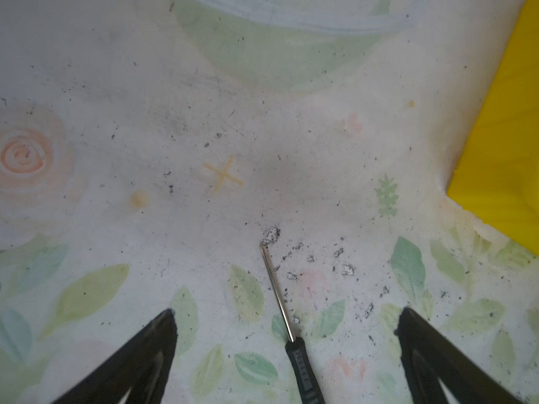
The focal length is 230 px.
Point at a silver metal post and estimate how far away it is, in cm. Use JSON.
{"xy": [264, 250], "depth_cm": 18.1}
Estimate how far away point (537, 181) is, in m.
0.137
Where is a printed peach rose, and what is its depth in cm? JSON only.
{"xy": [28, 180], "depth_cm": 16.2}
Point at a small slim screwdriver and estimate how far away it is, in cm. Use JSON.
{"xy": [295, 347], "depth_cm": 17.4}
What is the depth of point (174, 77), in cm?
18.2
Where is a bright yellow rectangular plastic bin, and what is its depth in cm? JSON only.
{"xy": [536, 178], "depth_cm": 13.7}
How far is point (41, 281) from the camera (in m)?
0.158
